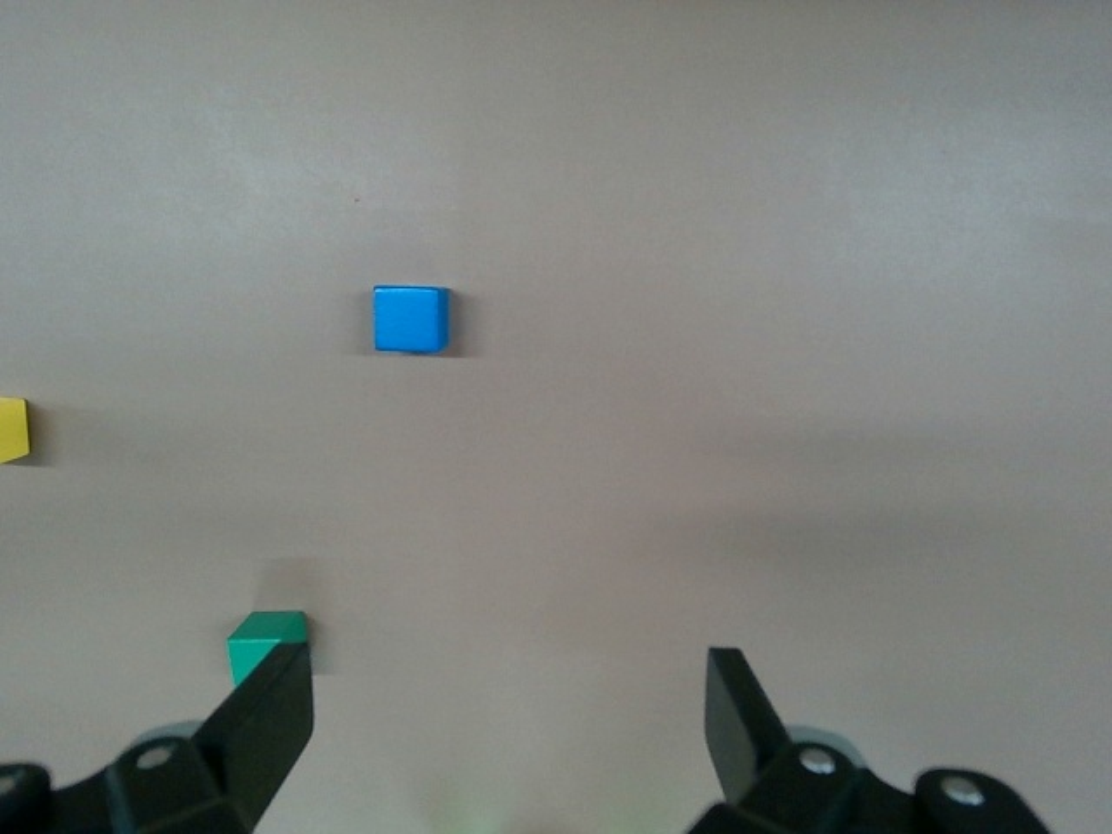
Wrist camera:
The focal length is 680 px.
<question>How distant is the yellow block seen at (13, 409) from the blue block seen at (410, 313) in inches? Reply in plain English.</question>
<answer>Around 14.2 inches.</answer>
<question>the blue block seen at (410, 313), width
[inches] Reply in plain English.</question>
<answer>It measures about 2.2 inches.</answer>
